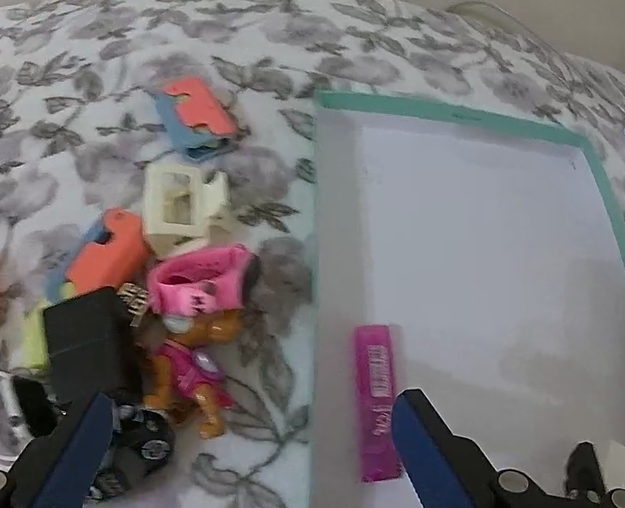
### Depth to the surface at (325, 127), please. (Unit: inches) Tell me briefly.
About 11.6 inches.

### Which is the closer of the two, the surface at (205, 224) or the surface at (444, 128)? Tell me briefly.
It's the surface at (205, 224).

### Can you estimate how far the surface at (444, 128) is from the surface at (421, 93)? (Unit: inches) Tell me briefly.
2.0 inches or so.

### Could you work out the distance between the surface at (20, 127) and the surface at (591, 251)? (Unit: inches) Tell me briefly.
Estimated: 18.2 inches.

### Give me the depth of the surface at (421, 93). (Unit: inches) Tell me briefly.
About 13.2 inches.

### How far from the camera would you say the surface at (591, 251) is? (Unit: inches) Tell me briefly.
Approximately 10.7 inches.

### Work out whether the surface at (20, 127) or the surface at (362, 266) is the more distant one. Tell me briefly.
The surface at (20, 127) is deeper.

